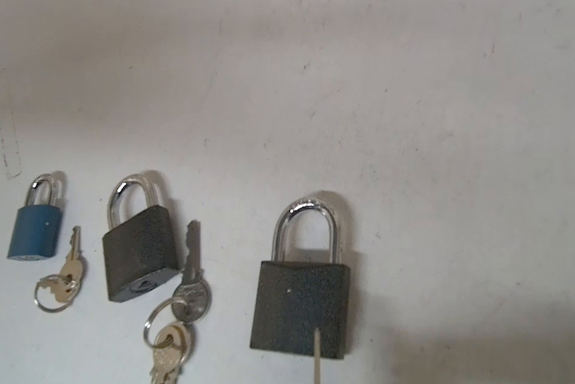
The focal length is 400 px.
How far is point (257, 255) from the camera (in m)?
0.157
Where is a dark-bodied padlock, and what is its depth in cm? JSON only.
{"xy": [141, 260], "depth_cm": 16.5}
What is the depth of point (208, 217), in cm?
17.1
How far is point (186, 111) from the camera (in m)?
0.193
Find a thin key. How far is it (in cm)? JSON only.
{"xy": [165, 354], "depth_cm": 15.7}
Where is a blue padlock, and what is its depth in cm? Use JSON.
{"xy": [37, 219], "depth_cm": 20.2}
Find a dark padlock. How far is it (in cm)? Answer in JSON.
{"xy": [300, 294], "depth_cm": 13.3}
